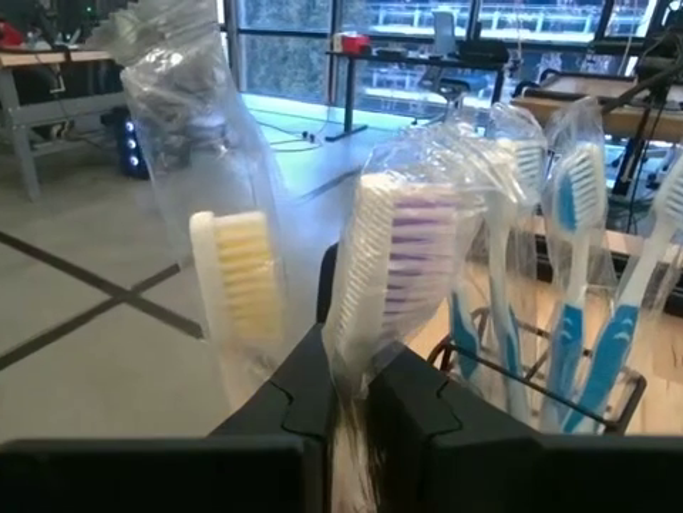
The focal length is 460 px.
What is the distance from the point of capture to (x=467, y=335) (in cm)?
19.2

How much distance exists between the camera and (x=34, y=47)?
8.540 ft

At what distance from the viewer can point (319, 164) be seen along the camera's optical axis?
11.971ft

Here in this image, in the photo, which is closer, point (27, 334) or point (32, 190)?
point (27, 334)

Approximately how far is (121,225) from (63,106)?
0.946m

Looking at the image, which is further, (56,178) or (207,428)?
(56,178)

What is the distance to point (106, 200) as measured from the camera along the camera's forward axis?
2793 millimetres

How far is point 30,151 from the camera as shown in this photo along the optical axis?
2586 millimetres

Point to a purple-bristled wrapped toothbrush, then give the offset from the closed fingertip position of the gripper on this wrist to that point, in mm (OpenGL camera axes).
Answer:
[394, 271], offset (8, 18, 32)

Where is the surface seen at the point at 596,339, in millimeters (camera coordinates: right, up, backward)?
(103, -34, -195)

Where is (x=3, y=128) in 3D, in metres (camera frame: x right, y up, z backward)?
(-2.085, 0.787, -2.664)

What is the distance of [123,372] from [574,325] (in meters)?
1.584

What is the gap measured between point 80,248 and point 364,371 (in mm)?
2521

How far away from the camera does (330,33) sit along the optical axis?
15.003ft

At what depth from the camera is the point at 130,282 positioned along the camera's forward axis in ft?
6.488

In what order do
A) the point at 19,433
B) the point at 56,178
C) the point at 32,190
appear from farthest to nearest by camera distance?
the point at 56,178
the point at 32,190
the point at 19,433

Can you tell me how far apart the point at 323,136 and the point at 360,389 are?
436.3 centimetres

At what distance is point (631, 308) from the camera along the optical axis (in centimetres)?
18.5
